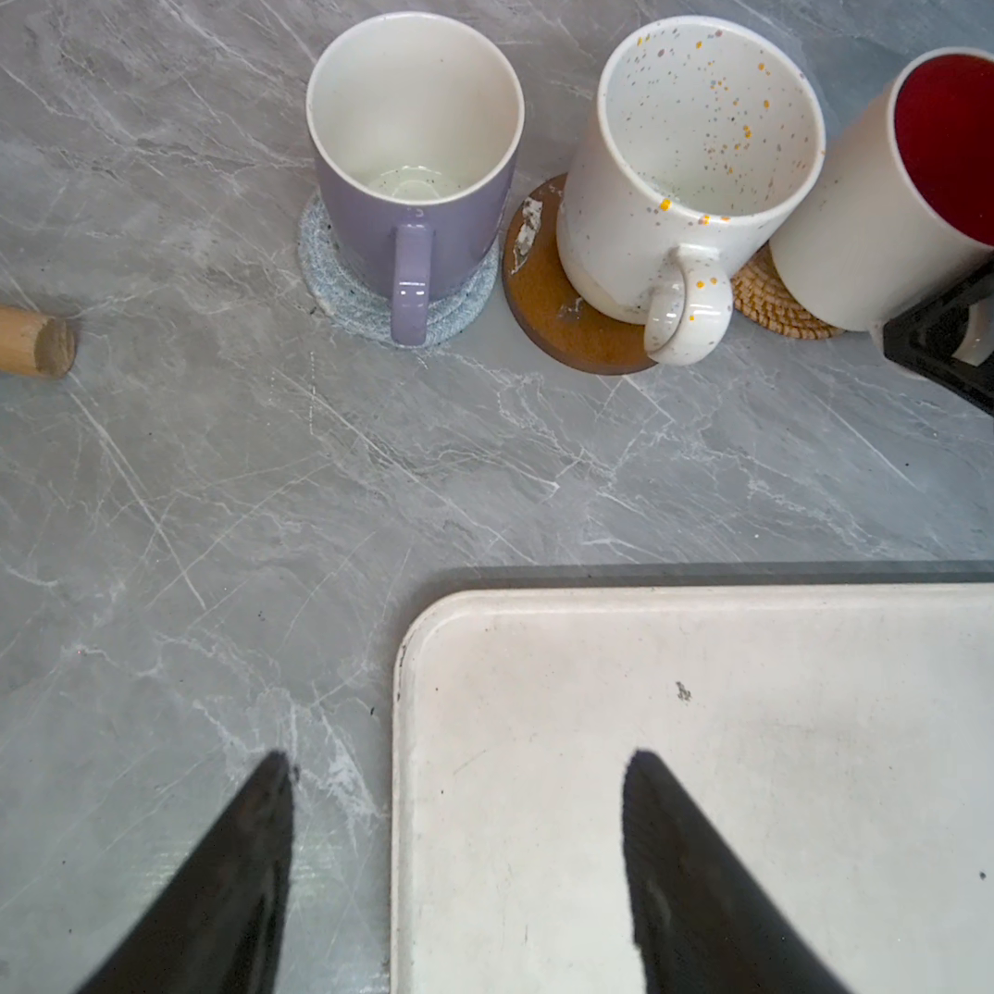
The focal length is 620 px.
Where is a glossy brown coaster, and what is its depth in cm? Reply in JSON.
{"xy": [597, 343], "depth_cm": 31.3}
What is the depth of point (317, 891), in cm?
24.8
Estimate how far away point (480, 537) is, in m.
0.293
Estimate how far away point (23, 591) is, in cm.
27.2
